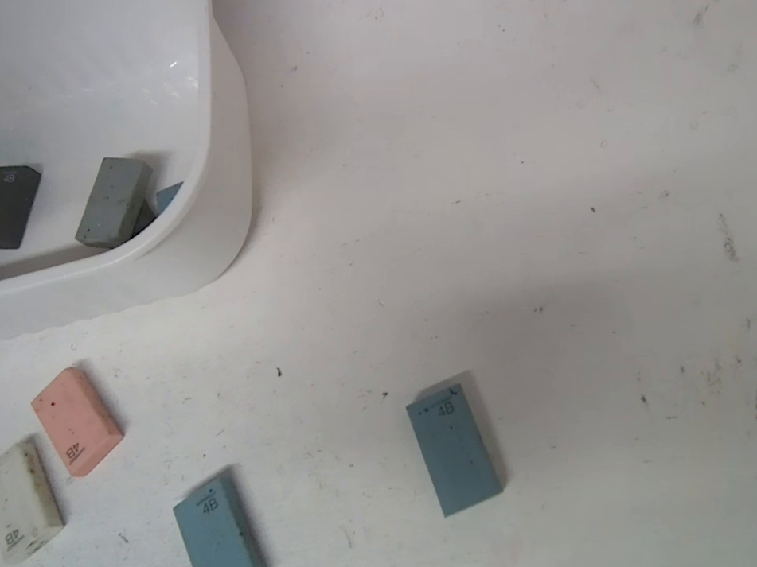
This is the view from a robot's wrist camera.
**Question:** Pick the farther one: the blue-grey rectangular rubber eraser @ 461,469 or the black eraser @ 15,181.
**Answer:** That's the black eraser.

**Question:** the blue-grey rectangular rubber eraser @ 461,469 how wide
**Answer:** Best guess: 24 millimetres.

